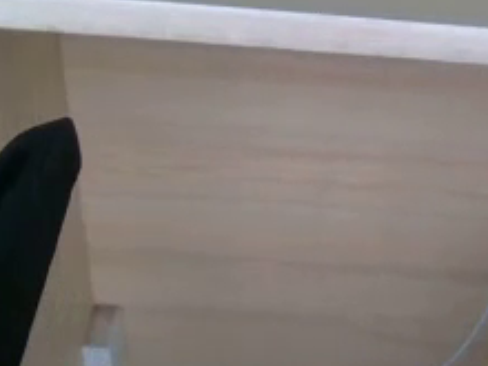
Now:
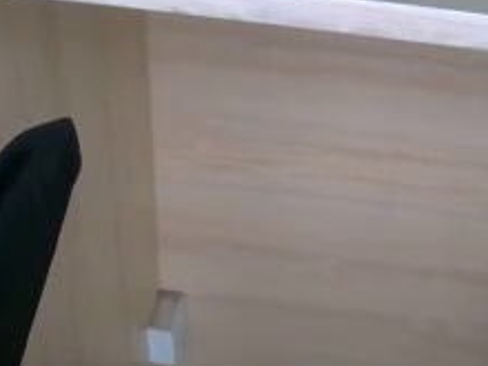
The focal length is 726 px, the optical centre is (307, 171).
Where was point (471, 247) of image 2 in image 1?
[407, 242]
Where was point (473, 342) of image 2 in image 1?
[415, 336]
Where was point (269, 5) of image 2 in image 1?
[154, 19]
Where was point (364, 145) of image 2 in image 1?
[293, 146]
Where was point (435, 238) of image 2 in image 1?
[371, 235]
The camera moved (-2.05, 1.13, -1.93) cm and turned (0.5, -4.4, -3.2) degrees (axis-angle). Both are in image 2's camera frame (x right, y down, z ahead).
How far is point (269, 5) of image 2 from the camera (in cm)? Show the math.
Match in image 1: (154, 19)
Lens distortion: small
Without the rotation = (154, 19) rotated by (-0.5, 4.4, 3.2) degrees = (220, 21)
Parallax in x = 220 − 269 = -49 px
Pixels from centre = 220 − 307 = -87 px
Depth = (focal length × move right − pixels from centre × move ahead) ÷ parallax = (726 × (-2.05) − (-87) × (-1.93)) ÷ (-49) = (-1488.3 − 167.91) ÷ (-49) = -1656.21 ÷ (-49) = 33.8 cm
